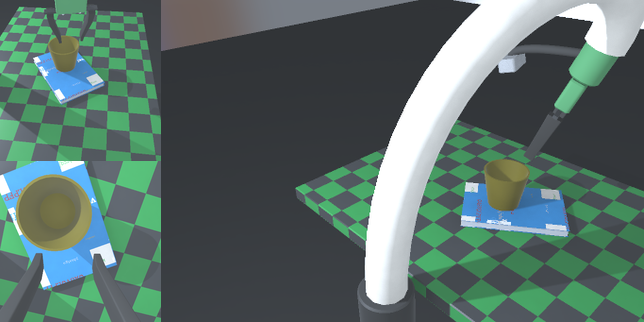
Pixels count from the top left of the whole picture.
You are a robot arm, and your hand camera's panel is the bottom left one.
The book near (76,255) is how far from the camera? 28 centimetres.
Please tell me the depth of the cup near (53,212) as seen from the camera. 26 centimetres.
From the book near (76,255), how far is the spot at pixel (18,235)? 11 centimetres.
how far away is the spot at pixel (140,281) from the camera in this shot 32 centimetres.
